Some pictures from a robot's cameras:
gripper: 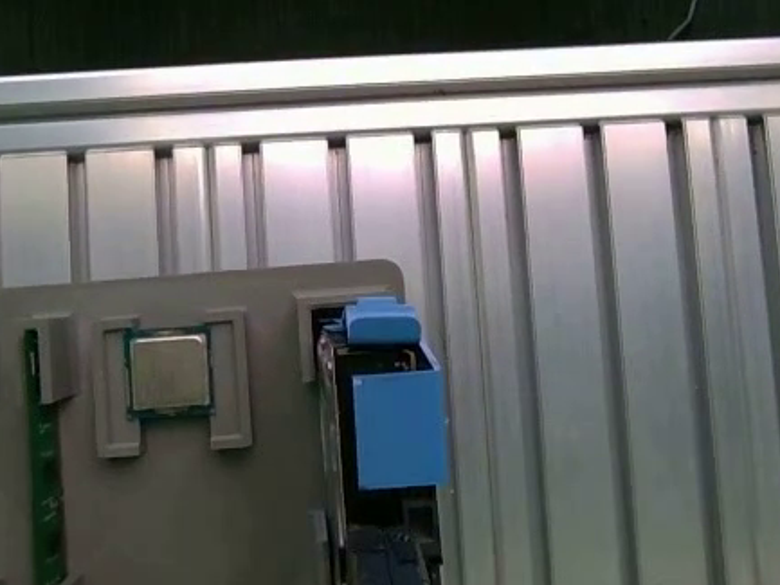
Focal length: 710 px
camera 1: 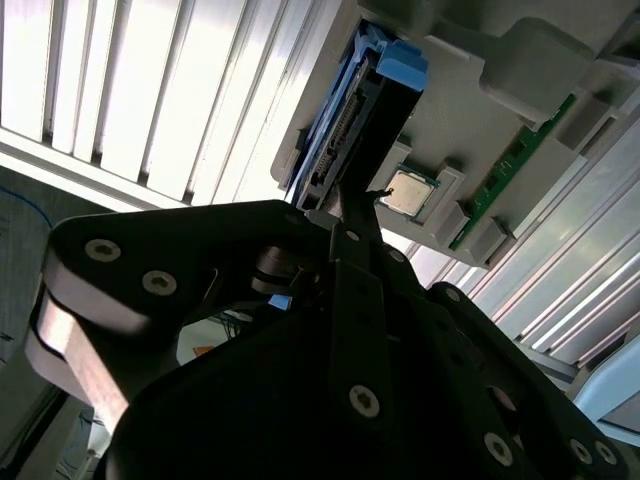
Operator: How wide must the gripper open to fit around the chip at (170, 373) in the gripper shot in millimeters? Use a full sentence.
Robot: Width-wise, the chip at (170, 373) in the gripper shot comes in at 32 millimetres.
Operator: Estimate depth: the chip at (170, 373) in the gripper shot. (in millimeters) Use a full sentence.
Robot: The camera's distance to the chip at (170, 373) in the gripper shot comes out to 296 millimetres.
